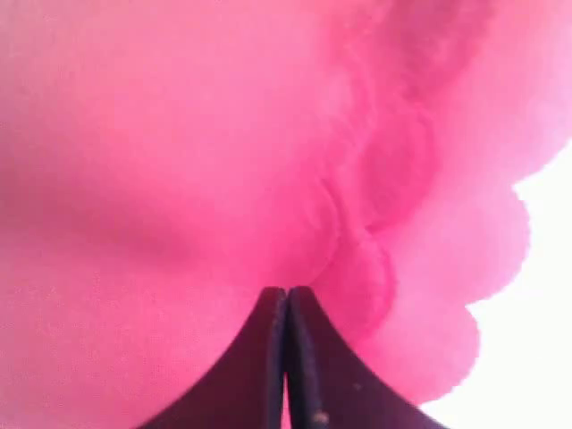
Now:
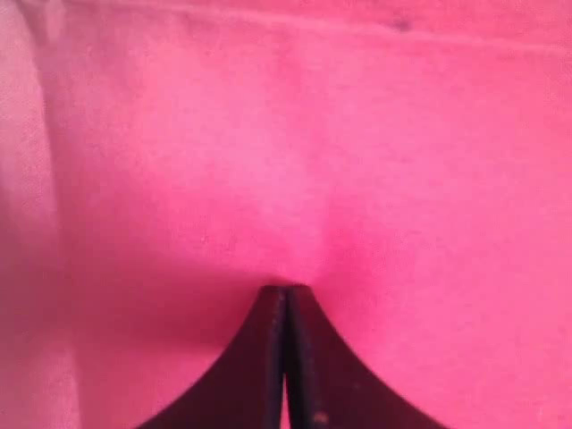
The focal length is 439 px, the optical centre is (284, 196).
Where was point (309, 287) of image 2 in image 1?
moved
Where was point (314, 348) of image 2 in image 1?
on the gripper
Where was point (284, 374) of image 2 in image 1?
on the gripper
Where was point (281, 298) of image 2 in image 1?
on the gripper
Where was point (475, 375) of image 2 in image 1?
out of view
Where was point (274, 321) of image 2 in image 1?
on the gripper
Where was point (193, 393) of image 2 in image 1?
on the gripper
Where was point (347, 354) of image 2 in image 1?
on the gripper
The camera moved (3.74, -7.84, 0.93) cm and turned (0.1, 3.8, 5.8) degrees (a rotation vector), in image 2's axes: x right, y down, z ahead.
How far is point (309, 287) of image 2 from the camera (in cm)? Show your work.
In image 1: it moved, so can't triangulate
Depth by eye: about 11.5 cm
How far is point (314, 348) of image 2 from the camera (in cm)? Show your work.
In image 1: it moves with the camera, so can't triangulate
Depth by eye: about 8.5 cm
